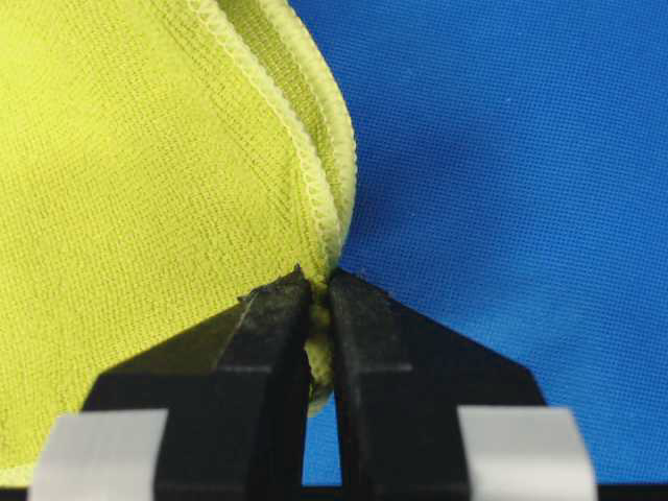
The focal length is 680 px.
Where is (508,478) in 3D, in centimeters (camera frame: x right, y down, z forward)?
(2.0, 2.5, 7.7)

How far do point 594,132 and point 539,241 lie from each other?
0.040 metres

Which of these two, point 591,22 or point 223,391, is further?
point 591,22

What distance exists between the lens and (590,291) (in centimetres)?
21.6

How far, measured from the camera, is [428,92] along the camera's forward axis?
0.711 feet

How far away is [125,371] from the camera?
0.089 m

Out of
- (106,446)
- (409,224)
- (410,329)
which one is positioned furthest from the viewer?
(409,224)

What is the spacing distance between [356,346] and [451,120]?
0.443 feet

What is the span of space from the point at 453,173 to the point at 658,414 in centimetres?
10.0

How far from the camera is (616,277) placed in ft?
0.710

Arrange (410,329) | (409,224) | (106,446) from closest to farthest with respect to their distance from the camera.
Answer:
(106,446)
(410,329)
(409,224)

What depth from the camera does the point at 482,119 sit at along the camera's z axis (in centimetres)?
21.7

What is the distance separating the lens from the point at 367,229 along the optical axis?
21.3 centimetres

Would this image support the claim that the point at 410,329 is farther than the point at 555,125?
No

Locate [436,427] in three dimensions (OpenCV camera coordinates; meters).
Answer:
(0.012, 0.019, 0.078)

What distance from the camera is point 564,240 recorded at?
0.217m

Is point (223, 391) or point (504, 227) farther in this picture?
point (504, 227)

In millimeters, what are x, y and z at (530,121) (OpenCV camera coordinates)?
(64, -45, 218)

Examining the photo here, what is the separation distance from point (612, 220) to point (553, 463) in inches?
6.38

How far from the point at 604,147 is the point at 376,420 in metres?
0.171

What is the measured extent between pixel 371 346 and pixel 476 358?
0.016 meters

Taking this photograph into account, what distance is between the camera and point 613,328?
21.6 cm

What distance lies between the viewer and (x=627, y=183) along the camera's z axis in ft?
0.714
